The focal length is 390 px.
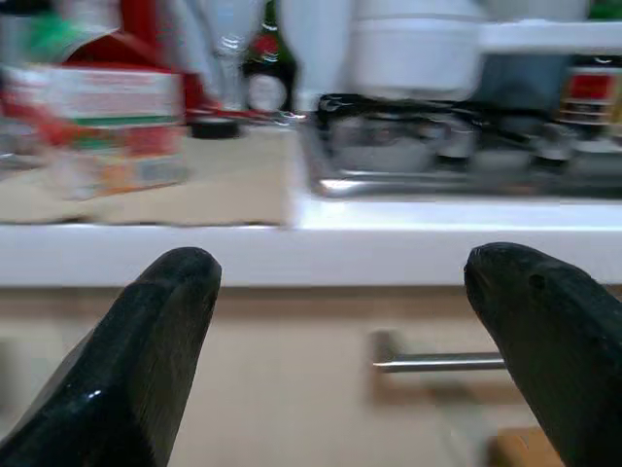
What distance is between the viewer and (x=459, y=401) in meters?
0.280

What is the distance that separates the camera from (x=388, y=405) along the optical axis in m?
0.280

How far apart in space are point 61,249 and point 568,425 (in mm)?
223

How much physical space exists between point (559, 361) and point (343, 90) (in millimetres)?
680

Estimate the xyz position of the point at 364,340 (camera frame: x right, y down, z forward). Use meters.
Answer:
(0.039, 0.073, 0.255)

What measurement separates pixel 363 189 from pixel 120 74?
6.30 inches

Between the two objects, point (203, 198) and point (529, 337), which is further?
point (203, 198)

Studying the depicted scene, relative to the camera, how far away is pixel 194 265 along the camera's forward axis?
0.088 m

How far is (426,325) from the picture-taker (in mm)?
250

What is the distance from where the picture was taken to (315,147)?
0.359 meters

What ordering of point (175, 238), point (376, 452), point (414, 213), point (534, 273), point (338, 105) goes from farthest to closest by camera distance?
point (338, 105) > point (376, 452) > point (414, 213) > point (175, 238) > point (534, 273)

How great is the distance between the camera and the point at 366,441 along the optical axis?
0.965 ft

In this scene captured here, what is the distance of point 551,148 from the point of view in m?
0.288

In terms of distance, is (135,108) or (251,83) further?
(251,83)

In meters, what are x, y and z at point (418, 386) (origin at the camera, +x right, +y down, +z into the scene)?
(0.079, 0.111, 0.272)

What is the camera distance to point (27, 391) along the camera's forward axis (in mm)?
259

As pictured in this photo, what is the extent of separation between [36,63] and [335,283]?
0.681ft

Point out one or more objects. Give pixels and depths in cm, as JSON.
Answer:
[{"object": "metal door handle", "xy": [436, 363], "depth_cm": 24.2}]
